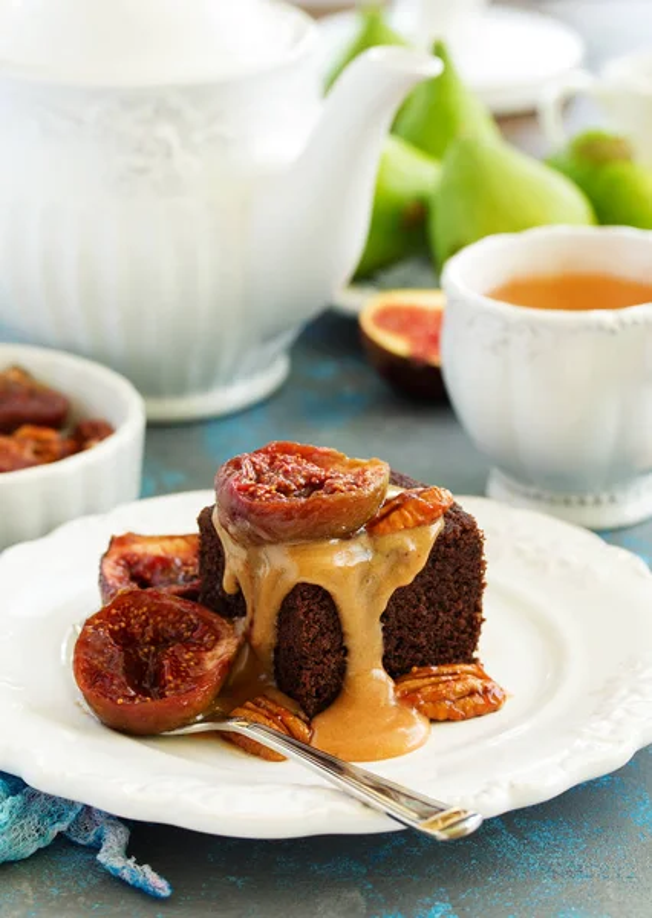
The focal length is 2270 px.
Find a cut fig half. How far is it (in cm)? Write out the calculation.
Location: (406, 340)
Opposite edges: (392, 291), (424, 400)
Span in the image = √((424 - 392)² + (400 - 291)²) = 114 px
Physical span ≈ 4.5 cm
Distance from the camera = focal length × physical span / span in the image = 2270 × 4.5 / 114 = 89.6 cm
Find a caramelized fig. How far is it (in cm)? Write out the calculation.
Location: (297, 493)
Opposite edges: (218, 498), (386, 488)
Span in the image = √((386 - 218)² + (498 - 488)²) = 168 px
Physical span ≈ 4.8 cm
Distance from the camera = focal length × physical span / span in the image = 2270 × 4.8 / 168 = 64.9 cm
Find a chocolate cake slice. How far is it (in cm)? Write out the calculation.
Location: (404, 617)
Opposite edges: (205, 605), (481, 595)
Span in the image = √((481 - 205)² + (605 - 595)²) = 276 px
Physical span ≈ 8.1 cm
Distance from the camera = focal length × physical span / span in the image = 2270 × 8.1 / 276 = 66.6 cm
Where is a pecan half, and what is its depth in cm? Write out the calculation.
Location: (450, 692)
Opposite edges: (397, 687), (505, 695)
Span in the image = √((505 - 397)² + (695 - 687)²) = 108 px
Physical span ≈ 3.1 cm
Distance from the camera = focal length × physical span / span in the image = 2270 × 3.1 / 108 = 65.2 cm
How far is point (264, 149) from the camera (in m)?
0.84
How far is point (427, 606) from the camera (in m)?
0.67
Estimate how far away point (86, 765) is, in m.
0.61
